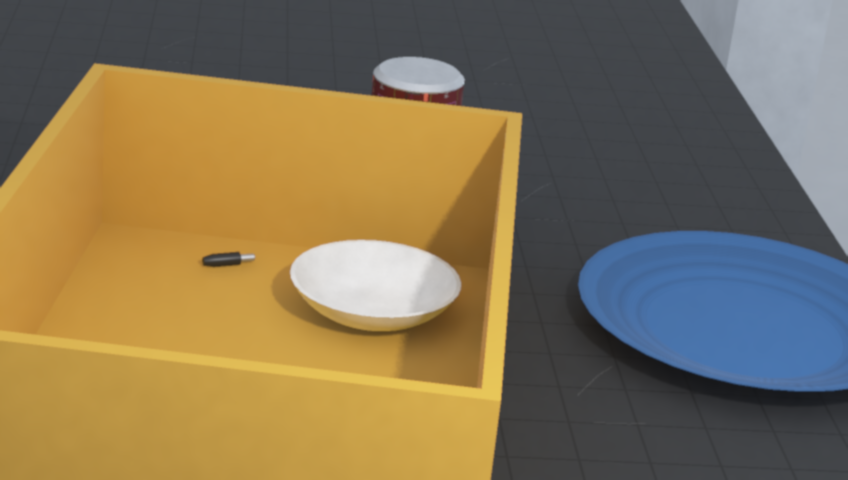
is the bowl at column 375, row 284 nearer to camera compared to pixel column 225, row 2
yep
How far away from the viewer does pixel column 603, row 316 sit (m)?
around 1.18 m
Can you tell how far the plug at column 226, row 259 is from the camera (m)?
around 1.22 m
distance camera the plate at column 726, row 307
Use m.
around 1.24 m
Depth to pixel column 197, row 166, please. Use m.
around 1.25 m
Taking depth into account, what's the distance between the plug at column 226, row 259 and the bowl at column 375, row 284 (m)?
around 0.11 m
How far is the plate at column 726, row 307 away from pixel column 603, row 316 (m)?
around 0.11 m
